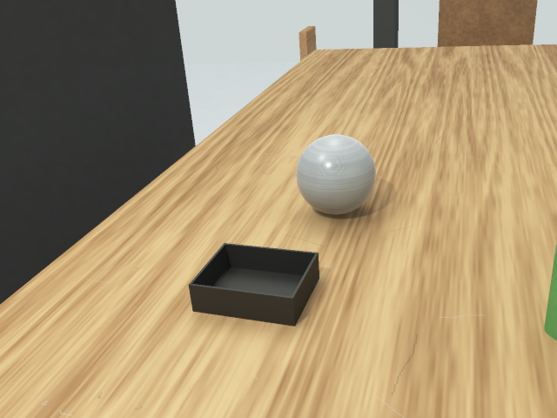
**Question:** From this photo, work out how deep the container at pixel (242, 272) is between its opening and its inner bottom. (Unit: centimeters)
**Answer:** 1.9

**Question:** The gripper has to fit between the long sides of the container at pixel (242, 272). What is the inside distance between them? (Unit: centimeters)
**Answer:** 5.4

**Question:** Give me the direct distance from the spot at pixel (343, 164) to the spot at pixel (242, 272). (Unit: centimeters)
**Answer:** 11.7

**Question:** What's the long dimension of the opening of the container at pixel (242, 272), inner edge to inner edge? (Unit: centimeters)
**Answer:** 6.7

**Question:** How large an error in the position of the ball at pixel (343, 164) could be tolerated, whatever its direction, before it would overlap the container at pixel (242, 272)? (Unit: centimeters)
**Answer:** 7.6

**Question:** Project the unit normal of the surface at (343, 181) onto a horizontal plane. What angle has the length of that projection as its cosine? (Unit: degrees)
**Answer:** 12

